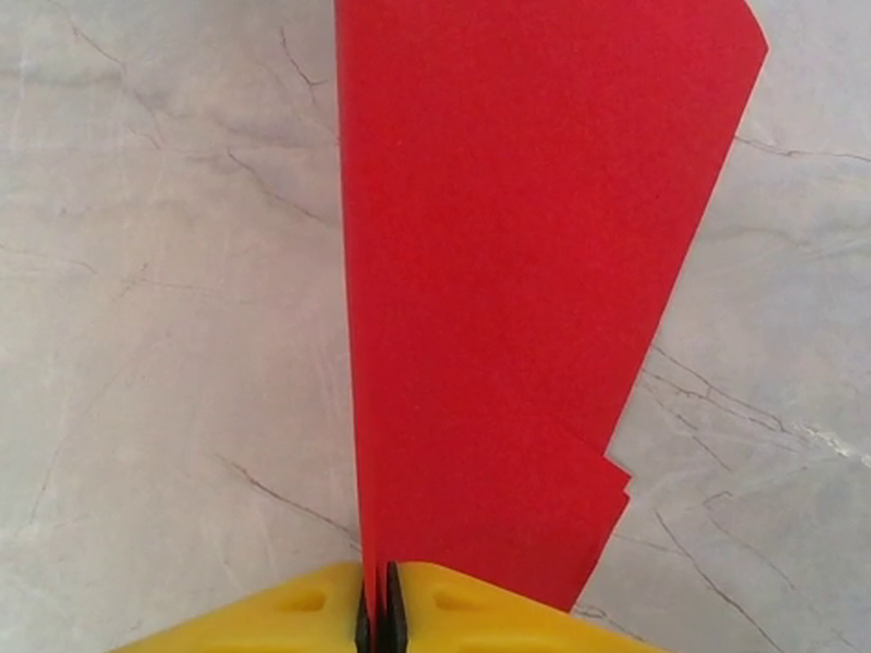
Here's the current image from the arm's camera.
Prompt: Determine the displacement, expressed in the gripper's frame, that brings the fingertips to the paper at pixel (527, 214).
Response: Right: 2.7 cm, up: 3.2 cm and forward: 6.2 cm.

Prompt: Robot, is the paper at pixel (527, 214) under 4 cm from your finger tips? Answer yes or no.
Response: No.

